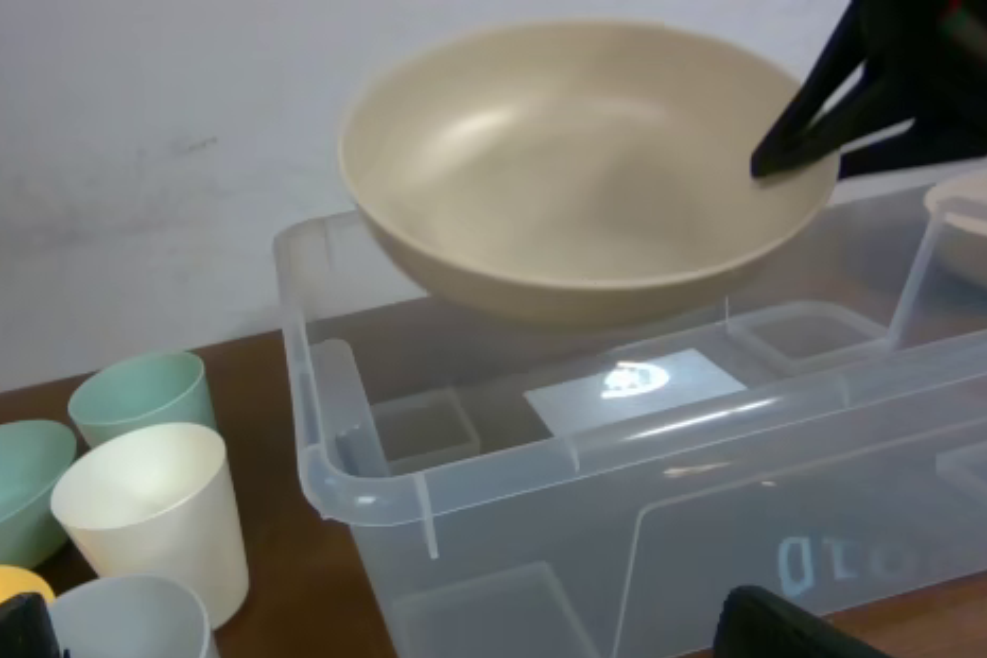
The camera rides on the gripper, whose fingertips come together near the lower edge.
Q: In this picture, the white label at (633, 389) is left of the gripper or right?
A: Hmm, right.
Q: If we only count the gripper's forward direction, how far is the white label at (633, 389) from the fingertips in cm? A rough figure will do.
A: 32 cm forward.
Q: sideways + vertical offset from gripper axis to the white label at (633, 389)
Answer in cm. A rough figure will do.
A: Move 15 cm right and 13 cm down.
